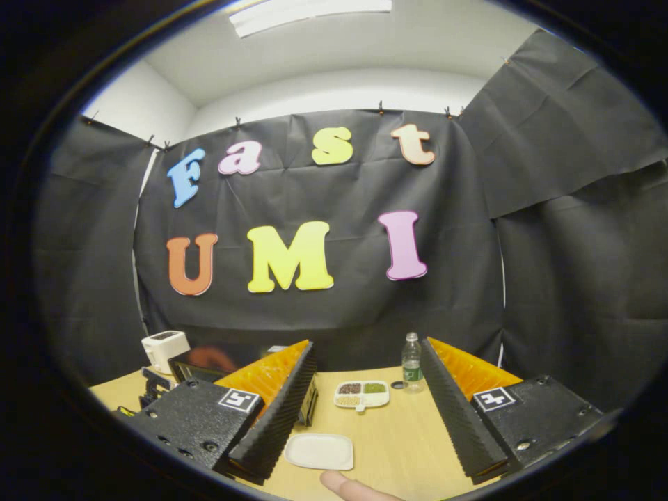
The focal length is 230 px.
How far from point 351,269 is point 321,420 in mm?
645

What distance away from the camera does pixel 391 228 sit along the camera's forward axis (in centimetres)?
90.7

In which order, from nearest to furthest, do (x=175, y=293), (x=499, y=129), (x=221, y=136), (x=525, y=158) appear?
(x=525, y=158) → (x=499, y=129) → (x=175, y=293) → (x=221, y=136)

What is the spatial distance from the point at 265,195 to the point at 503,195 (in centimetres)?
108.4

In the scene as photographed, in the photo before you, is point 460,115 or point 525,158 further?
point 460,115

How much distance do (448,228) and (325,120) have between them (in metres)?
0.95

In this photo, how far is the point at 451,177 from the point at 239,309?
3.924 ft

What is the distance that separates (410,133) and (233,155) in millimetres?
968

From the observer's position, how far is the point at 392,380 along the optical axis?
620mm

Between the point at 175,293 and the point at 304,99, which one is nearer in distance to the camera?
the point at 175,293

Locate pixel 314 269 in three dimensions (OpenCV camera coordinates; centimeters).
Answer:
(-8.3, 8.9, 91.9)

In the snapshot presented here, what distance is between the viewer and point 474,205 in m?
0.87

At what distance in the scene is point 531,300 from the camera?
58.1 cm

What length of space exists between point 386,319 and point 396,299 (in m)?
0.10

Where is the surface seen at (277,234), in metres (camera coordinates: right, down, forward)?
(-0.252, -0.082, 0.967)

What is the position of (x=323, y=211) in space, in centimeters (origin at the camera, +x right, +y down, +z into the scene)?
(-5.0, -19.8, 98.1)

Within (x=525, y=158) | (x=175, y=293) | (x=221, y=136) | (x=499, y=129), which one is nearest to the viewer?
(x=525, y=158)

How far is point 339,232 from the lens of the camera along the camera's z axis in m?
0.95

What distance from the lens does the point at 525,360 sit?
0.55 m

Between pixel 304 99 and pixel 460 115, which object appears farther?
pixel 304 99

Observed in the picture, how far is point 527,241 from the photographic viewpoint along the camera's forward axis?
24.39 inches

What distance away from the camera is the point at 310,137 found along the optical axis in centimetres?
107.0

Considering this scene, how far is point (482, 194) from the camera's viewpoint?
2.862ft
